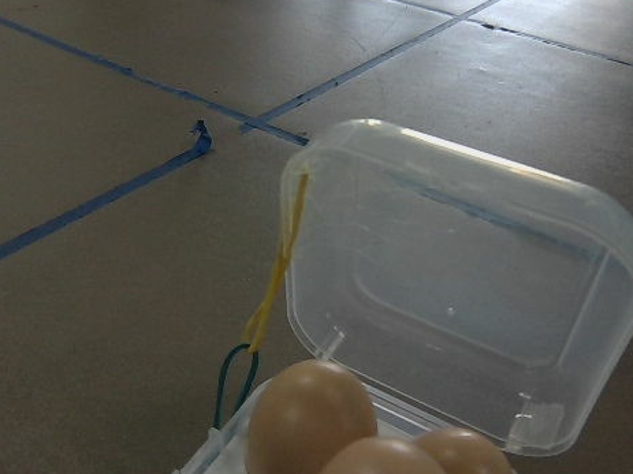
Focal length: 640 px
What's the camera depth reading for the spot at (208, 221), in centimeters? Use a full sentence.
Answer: The depth of the spot at (208, 221) is 37.7cm.
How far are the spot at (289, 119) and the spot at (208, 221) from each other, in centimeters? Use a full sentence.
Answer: Between the spot at (289, 119) and the spot at (208, 221), the distance is 15.4cm.
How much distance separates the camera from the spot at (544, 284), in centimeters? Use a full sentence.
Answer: The scene depth at the spot at (544, 284) is 18.8cm.
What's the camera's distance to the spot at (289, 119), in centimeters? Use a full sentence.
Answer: The distance between the lens and the spot at (289, 119) is 50.0cm.
